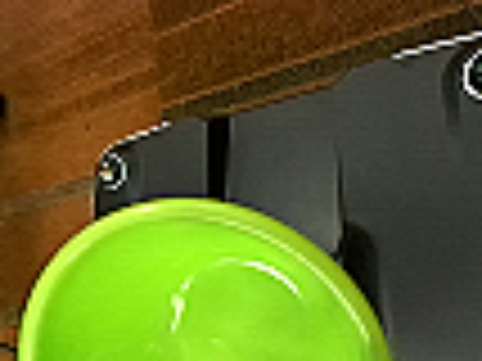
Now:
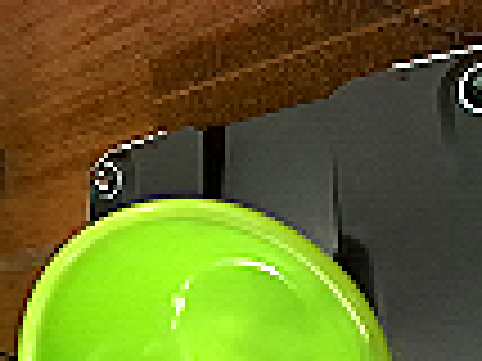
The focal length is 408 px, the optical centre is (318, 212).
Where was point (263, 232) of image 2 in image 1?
moved
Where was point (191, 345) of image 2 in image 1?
moved
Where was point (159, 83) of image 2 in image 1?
[160, 17]
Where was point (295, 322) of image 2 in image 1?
moved
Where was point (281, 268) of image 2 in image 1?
moved
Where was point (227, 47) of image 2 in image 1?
out of view
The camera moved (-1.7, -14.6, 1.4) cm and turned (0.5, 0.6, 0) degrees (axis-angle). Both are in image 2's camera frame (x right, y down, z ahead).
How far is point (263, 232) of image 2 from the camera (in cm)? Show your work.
In image 1: it moved, so can't triangulate
Depth by eye: about 14.6 cm
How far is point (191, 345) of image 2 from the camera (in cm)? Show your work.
In image 1: it moved, so can't triangulate
Depth by eye: about 16.5 cm
